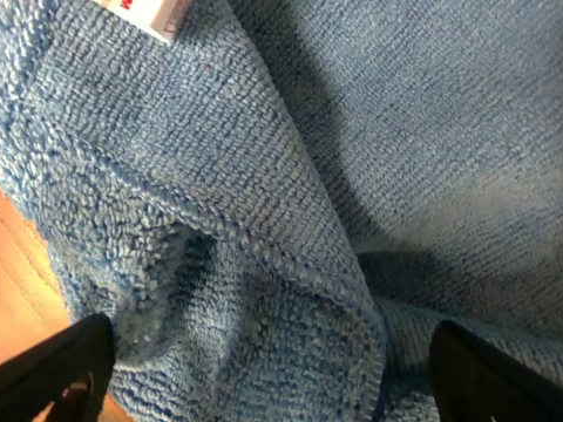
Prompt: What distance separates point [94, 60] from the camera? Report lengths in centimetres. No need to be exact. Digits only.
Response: 8

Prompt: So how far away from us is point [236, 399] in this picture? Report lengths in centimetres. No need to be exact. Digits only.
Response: 10

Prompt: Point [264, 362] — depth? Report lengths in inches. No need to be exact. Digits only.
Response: 4

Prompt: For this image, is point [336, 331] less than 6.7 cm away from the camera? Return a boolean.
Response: false

